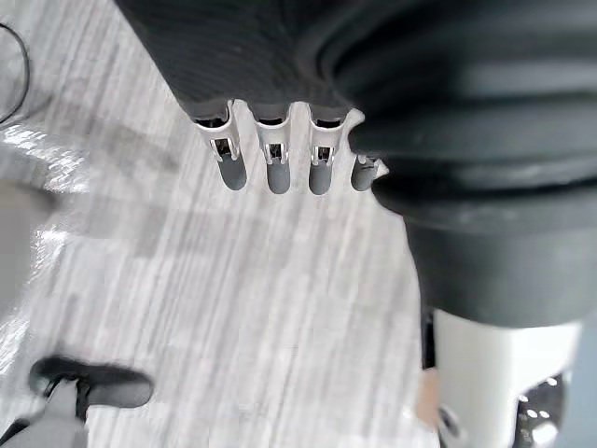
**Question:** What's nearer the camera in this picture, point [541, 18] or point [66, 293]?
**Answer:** Point [541, 18].

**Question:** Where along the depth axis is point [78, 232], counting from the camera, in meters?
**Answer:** 0.447 m.

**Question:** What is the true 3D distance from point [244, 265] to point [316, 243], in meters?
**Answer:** 0.174 m.

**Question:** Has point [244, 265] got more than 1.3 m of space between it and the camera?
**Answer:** Nope.

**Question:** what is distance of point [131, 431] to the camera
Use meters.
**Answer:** 0.502 m.

